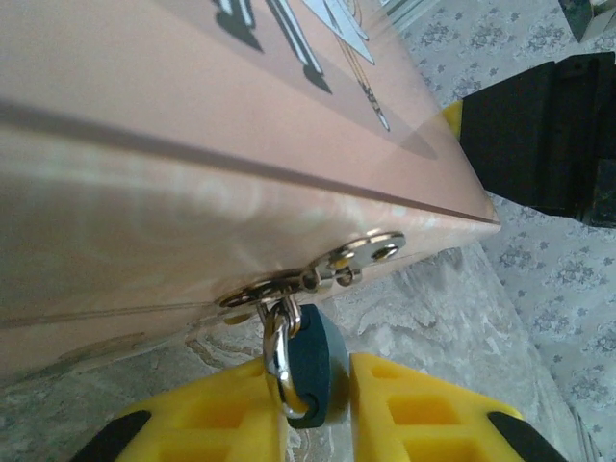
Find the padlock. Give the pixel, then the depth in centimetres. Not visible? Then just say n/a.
column 321, row 357, 8 cm
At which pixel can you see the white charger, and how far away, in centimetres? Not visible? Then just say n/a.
n/a
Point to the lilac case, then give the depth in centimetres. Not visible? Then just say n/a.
n/a
